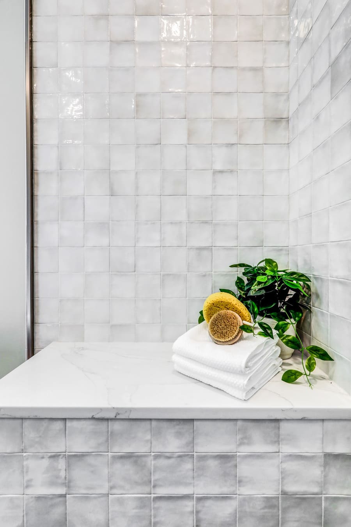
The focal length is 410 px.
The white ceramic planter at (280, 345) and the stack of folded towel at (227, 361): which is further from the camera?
The white ceramic planter, it's more distant.
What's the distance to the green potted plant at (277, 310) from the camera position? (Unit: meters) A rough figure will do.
Looks like 1.37 m.
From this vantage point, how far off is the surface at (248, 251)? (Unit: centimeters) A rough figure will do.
Close to 162 cm.
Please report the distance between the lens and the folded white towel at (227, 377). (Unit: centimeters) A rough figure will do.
Approximately 114 cm.
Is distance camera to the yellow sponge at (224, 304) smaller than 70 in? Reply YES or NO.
YES
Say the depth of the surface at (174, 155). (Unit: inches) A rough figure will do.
Somewhere near 63 in.
